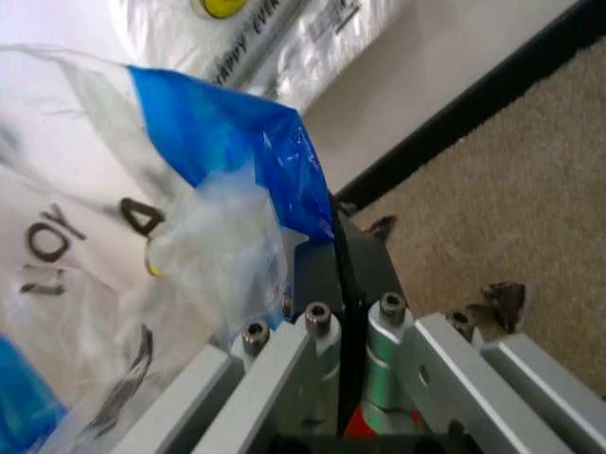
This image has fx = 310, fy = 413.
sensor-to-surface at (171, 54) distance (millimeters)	446
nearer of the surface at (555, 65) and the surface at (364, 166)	surface at (555, 65)
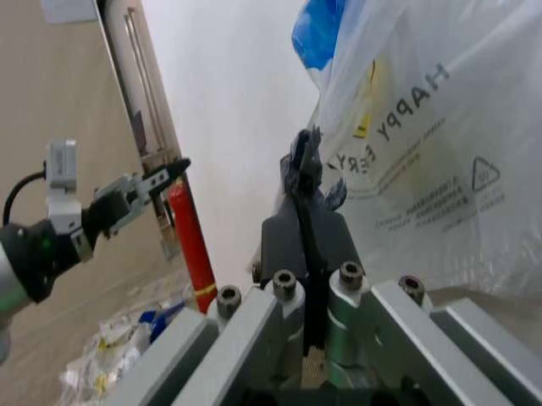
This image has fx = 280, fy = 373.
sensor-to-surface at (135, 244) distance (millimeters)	2111
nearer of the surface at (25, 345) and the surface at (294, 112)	surface at (294, 112)
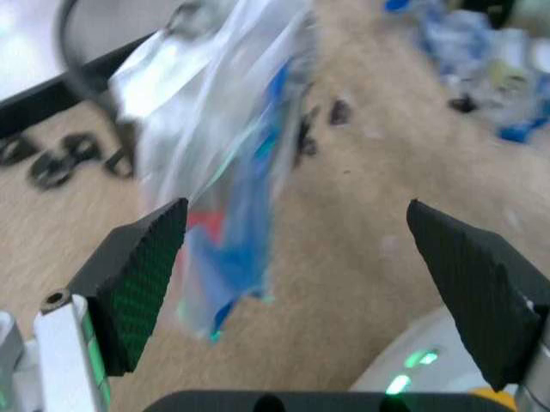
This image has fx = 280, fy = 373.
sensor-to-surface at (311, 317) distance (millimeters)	432
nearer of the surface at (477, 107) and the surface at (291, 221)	surface at (291, 221)
